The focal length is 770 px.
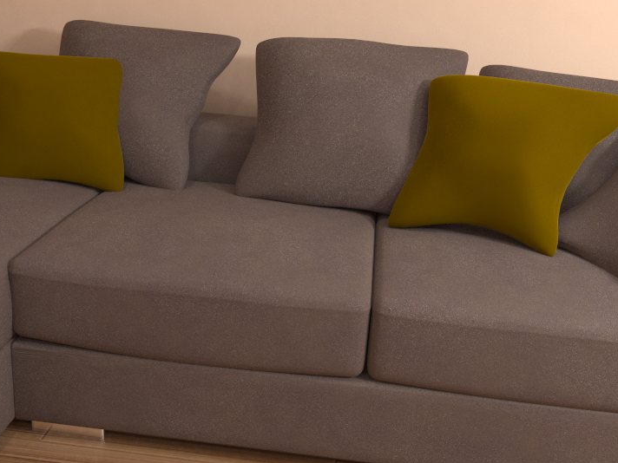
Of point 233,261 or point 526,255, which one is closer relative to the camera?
point 233,261

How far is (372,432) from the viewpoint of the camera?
2.13 metres

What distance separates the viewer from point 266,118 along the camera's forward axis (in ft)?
9.04

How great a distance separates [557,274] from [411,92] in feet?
2.74

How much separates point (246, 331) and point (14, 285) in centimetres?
65

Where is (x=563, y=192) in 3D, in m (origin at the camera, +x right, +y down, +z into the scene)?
(0.77, -0.12, 2.36)

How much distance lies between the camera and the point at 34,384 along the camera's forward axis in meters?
2.19

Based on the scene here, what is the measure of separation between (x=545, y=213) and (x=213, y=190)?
1.17 m

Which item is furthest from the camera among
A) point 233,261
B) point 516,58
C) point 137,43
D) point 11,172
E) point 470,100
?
point 516,58

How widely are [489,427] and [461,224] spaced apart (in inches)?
29.2

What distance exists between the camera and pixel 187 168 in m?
2.81

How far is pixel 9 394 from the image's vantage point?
7.18 ft

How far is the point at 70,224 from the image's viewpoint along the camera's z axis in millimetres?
2357

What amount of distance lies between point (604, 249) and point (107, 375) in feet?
4.81

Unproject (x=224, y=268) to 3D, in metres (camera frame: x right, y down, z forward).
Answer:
(-0.23, 0.10, 2.10)

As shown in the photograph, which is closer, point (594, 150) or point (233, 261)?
point (233, 261)

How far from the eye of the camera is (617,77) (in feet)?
10.3

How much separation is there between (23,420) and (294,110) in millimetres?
1331

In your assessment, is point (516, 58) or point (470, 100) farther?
point (516, 58)

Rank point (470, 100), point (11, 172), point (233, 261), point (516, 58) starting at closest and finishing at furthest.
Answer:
point (233, 261) → point (470, 100) → point (11, 172) → point (516, 58)

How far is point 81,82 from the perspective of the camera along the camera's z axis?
2.74 meters

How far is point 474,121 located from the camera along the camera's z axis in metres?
2.42

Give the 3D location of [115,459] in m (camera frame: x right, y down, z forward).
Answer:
(-0.55, 0.65, 2.19)
